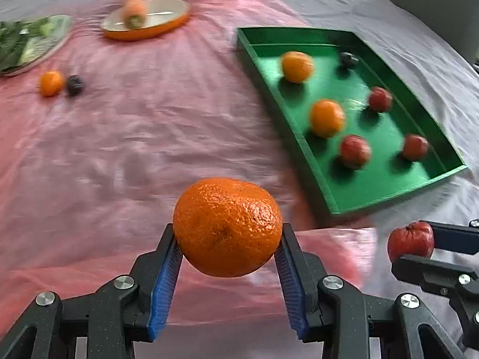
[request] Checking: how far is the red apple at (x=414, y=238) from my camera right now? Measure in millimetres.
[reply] Approx. 124 millimetres
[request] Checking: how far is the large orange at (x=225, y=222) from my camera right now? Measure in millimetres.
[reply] Approx. 90 millimetres
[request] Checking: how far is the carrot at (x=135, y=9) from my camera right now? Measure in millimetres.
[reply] Approx. 393 millimetres
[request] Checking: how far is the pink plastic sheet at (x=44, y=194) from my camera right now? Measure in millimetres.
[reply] Approx. 224 millimetres
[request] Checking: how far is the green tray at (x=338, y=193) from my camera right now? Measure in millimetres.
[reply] Approx. 243 millimetres
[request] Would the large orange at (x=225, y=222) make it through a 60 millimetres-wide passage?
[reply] Yes
